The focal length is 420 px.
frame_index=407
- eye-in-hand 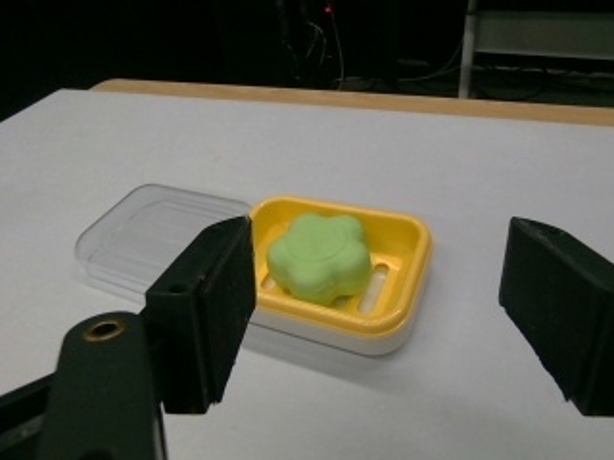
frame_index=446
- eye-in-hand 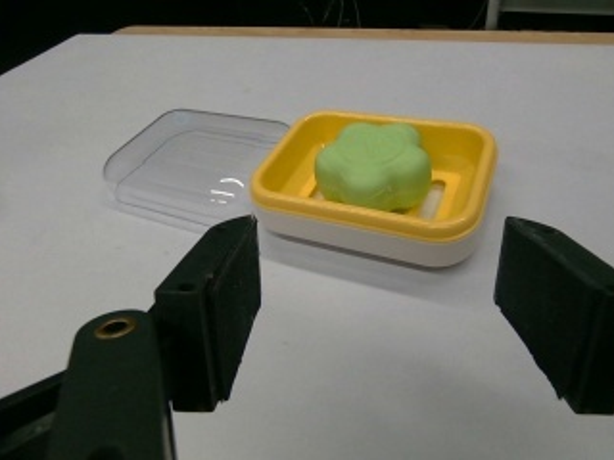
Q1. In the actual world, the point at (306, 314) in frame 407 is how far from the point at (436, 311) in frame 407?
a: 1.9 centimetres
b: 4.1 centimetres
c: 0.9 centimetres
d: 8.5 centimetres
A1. d

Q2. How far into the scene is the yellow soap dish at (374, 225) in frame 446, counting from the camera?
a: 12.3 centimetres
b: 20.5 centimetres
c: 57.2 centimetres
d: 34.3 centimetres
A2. b

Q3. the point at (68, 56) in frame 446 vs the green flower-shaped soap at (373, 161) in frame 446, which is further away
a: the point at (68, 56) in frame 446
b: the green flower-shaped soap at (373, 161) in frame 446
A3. a

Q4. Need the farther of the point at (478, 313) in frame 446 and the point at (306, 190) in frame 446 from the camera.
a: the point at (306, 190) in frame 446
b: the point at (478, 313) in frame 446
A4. a

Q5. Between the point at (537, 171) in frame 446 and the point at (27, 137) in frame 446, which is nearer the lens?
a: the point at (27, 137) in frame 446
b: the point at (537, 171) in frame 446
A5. b

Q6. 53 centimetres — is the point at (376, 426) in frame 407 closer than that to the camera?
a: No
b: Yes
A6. b

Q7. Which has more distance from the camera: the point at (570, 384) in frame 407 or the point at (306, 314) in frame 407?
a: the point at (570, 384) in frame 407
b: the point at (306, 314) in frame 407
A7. b

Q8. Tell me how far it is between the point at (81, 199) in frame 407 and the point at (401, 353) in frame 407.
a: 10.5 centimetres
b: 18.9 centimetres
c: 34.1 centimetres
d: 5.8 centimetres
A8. c

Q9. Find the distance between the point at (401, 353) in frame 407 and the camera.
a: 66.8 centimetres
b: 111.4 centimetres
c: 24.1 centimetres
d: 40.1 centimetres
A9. c

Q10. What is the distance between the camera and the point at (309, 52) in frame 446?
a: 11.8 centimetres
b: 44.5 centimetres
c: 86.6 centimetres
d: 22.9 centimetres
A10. b

